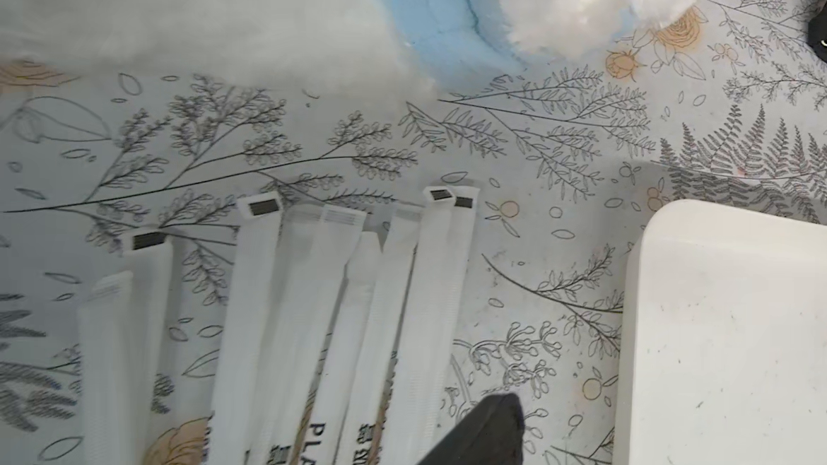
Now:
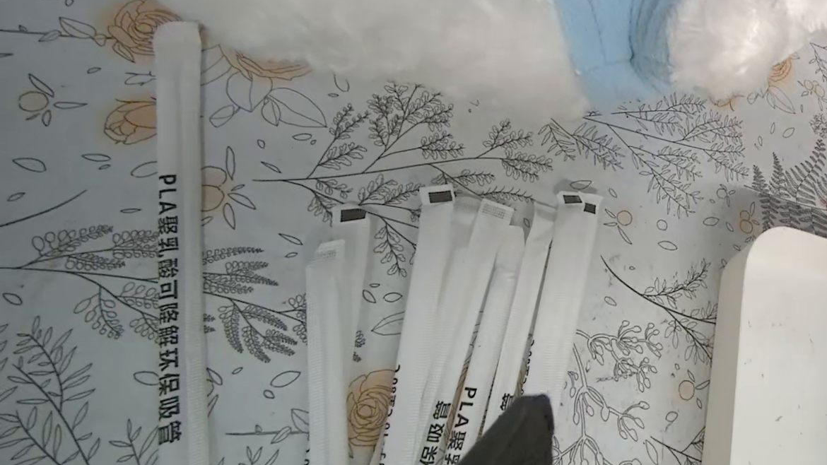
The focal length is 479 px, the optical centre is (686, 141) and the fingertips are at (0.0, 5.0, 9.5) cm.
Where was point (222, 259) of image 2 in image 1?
out of view
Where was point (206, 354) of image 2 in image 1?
out of view
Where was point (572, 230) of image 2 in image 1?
[442, 229]
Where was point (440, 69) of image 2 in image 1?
[195, 48]
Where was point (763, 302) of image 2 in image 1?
[673, 283]
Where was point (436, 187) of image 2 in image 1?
[259, 197]
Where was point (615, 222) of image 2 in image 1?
[498, 214]
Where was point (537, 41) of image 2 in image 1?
[341, 9]
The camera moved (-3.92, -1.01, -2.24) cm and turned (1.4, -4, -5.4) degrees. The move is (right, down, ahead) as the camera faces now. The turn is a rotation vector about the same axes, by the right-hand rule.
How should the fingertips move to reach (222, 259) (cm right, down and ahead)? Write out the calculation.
Match in image 1: out of view, so can't triangulate
Depth by eye ≈ 18.7 cm
Right of the camera ≈ -18.2 cm
Down from the camera ≈ 4.3 cm
Offset = (right, down, depth) − fingertips = (-18.2, 4.3, 18.7) − (0.0, 5.0, 9.5) = (-18.2, -0.7, 9.2) cm
Is that point where the fingertips would close? no
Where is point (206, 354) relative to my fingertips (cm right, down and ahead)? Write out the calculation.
Match in image 1: out of view, so can't triangulate
Depth by eye ≈ 17.7 cm
Right of the camera ≈ -17.8 cm
Down from the camera ≈ 7.4 cm
Offset = (right, down, depth) − fingertips = (-17.8, 7.4, 17.7) − (0.0, 5.0, 9.5) = (-17.8, 2.4, 8.2) cm
Is that point where the fingertips would close? no
